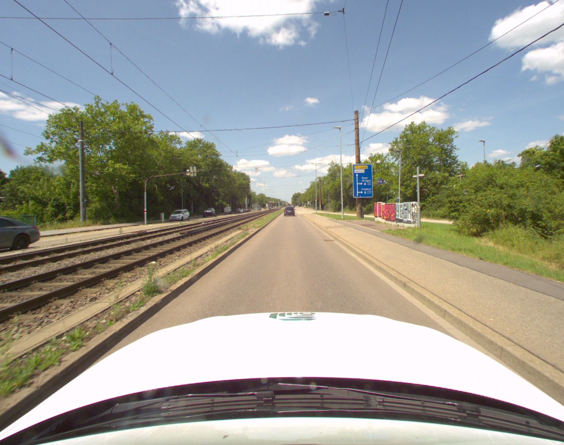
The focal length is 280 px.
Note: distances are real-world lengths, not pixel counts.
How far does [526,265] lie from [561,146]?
25782mm

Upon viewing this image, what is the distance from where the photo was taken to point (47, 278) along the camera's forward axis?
6856 millimetres

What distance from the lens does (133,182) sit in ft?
130

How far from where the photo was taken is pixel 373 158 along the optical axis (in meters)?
53.1

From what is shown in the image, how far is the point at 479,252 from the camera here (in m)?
6.67

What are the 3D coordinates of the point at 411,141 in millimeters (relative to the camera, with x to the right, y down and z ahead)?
(19407, -12054, 41395)

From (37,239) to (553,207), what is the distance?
69.3ft

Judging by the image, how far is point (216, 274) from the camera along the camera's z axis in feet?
21.1

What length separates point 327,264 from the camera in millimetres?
7423

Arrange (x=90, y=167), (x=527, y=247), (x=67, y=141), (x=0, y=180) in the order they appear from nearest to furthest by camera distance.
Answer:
(x=527, y=247) → (x=67, y=141) → (x=90, y=167) → (x=0, y=180)

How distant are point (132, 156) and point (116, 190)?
4653 mm

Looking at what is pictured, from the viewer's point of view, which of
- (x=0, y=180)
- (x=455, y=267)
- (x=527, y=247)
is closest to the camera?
(x=455, y=267)

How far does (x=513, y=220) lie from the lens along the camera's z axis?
1045 centimetres

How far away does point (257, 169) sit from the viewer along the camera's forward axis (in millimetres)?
29836

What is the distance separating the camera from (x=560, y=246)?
473 cm

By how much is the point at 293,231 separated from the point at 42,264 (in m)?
11.8

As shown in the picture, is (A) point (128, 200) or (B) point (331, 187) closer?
(A) point (128, 200)

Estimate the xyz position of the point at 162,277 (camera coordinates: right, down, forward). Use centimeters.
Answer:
(-203, 93, 496)

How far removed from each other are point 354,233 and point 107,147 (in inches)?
1516

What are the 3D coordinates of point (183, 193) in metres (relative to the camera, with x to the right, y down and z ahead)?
(-20.78, -6.24, 60.11)

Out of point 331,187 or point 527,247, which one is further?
point 331,187

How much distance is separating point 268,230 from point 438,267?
1291 centimetres

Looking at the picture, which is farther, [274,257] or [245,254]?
[245,254]
